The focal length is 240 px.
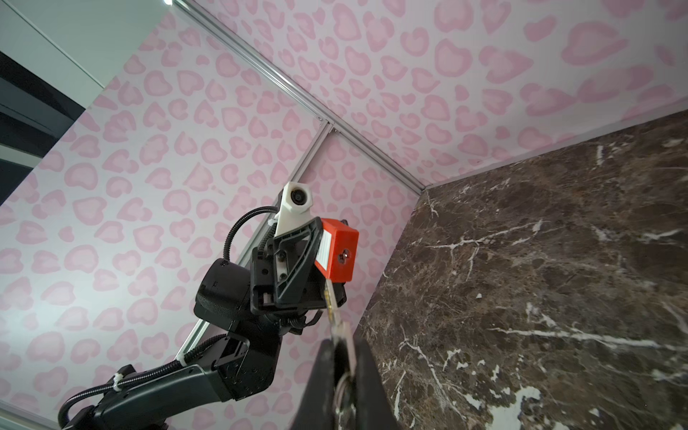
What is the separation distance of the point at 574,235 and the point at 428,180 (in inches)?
20.45

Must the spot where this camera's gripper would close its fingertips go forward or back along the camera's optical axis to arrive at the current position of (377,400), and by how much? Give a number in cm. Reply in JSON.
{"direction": "back", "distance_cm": 3.1}

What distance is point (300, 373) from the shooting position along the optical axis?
74.6 centimetres

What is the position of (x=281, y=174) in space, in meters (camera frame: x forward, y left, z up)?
(0.773, 0.196, 0.125)

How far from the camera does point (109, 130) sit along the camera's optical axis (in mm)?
655

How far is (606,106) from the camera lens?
0.380 metres

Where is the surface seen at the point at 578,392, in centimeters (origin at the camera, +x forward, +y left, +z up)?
(25.4, -25.0, -17.5)

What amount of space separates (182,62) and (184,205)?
0.398 m

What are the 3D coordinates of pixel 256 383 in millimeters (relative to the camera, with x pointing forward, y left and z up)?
(302, 108, -196)

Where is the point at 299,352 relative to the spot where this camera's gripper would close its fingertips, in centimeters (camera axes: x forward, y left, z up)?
(65.6, 13.2, -34.6)

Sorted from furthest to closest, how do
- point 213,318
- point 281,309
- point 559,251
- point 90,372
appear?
point 90,372
point 559,251
point 213,318
point 281,309

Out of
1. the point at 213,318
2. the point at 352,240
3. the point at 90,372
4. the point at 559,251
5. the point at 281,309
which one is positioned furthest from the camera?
the point at 90,372

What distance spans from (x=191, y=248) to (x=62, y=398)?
423 millimetres

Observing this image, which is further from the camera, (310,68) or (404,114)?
(310,68)

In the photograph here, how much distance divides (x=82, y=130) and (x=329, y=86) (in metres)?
0.670

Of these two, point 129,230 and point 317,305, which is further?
point 129,230

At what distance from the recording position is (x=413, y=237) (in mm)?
723

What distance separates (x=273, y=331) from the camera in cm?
30.5

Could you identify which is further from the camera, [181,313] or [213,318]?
[181,313]

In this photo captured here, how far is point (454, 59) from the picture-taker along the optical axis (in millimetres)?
452

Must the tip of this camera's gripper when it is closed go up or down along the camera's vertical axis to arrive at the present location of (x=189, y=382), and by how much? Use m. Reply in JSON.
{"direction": "down", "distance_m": 0.147}

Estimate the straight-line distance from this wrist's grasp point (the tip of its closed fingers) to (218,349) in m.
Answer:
0.308

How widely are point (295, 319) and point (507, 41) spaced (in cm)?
50.1

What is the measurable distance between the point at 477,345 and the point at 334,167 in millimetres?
614

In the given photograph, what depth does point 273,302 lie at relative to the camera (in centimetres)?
22.9

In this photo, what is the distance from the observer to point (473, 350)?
1.242ft

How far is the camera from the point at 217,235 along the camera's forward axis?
712mm
